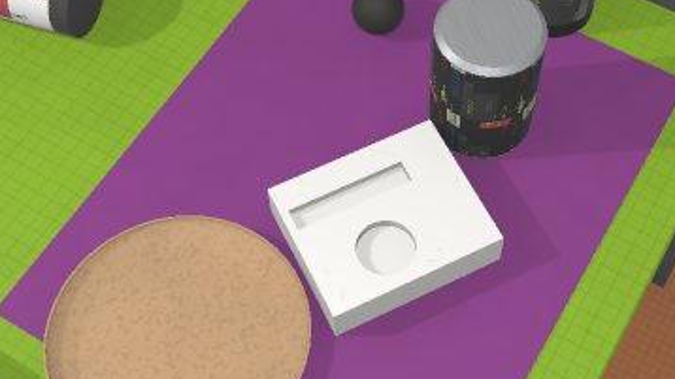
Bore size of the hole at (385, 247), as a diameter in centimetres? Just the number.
4.0

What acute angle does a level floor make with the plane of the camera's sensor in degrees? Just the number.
29

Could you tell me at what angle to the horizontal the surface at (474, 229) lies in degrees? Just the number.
0

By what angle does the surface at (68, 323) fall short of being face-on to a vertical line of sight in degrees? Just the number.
21

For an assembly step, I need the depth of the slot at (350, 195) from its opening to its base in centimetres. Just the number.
0.7

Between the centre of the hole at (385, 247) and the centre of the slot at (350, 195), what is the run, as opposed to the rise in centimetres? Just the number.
4.6

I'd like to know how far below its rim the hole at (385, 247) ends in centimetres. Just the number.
0.8

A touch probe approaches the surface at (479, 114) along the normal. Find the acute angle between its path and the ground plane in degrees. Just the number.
0

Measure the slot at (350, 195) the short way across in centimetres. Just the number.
1.6

